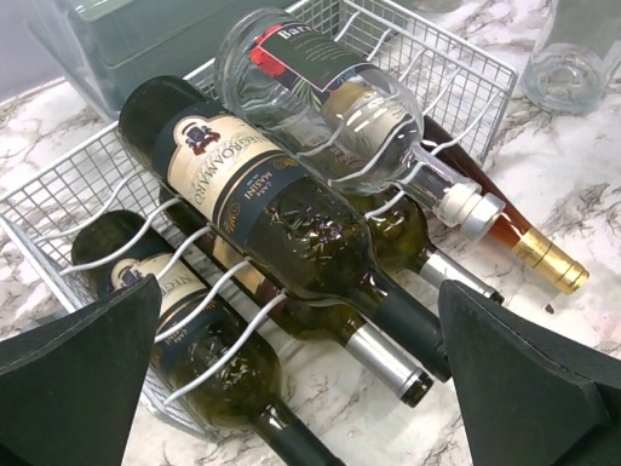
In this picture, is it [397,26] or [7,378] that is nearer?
[7,378]

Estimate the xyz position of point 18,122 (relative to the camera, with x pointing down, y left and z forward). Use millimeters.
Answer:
(-137, 361, 588)

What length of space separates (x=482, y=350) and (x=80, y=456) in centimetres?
9.2

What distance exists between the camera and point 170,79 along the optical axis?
35.8 cm

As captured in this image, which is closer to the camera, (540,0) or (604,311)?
(604,311)

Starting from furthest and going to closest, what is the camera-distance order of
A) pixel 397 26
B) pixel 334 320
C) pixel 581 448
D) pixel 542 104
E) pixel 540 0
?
pixel 540 0 > pixel 542 104 > pixel 397 26 > pixel 334 320 > pixel 581 448

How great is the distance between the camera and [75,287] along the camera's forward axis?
372 millimetres

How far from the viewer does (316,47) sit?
1.105ft

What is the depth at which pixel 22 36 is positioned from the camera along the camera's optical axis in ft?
1.89

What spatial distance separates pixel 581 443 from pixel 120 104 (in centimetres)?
44.4

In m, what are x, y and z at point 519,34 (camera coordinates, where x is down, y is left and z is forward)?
(-0.268, -0.282, 0.627)

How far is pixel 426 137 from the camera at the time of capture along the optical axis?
44.1 cm

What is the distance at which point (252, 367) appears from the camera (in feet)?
1.15

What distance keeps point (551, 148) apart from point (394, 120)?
29.7cm

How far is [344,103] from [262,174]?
0.245 ft

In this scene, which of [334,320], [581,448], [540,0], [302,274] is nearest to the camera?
[581,448]

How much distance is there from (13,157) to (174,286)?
0.33 m

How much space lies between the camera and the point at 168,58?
1.424ft

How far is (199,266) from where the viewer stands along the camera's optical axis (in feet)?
1.53

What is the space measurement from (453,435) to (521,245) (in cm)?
17.4

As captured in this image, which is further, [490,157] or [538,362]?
[490,157]

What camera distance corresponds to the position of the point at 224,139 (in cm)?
31.9

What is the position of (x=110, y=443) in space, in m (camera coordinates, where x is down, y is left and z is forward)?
(0.051, 0.049, 0.116)
